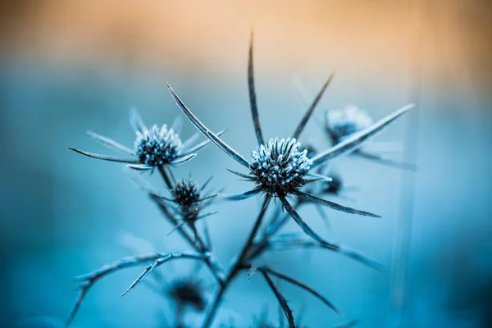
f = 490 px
Could a parallel gripper set to 100 mm close around the frost-covered flower head at (288, 158)? True or false? True
Compute the depth of the plant stem at (192, 239) in camera coordinates. No need to be exact. Reply in plain English. Somewhere near 125 mm.
Could you estimate how far the frost-covered flower head at (288, 158) is from the camera? No need to be exact. Reply in plain English. About 107 mm.
